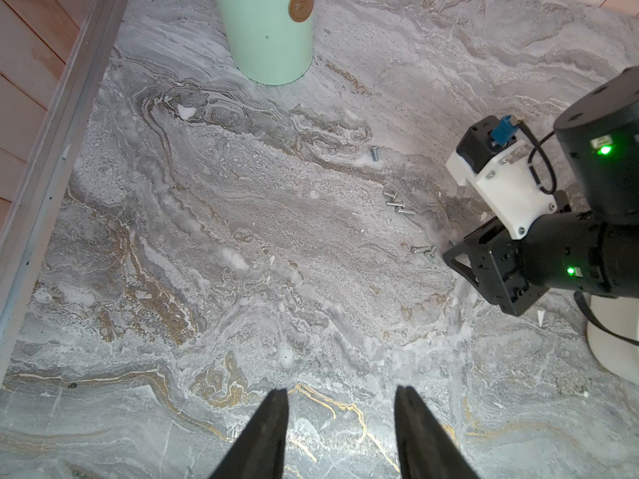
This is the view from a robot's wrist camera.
Along the approach direction, how far must the gripper still advance to reach the pale green cup?
Roughly 27.4 cm.
how far left or right do the fingers have to go to be in line with the pale green cup
7.2 cm left.
In the wrist camera, up or down from the end effector centerline, how far is the pale green cup?
15.0 cm up.
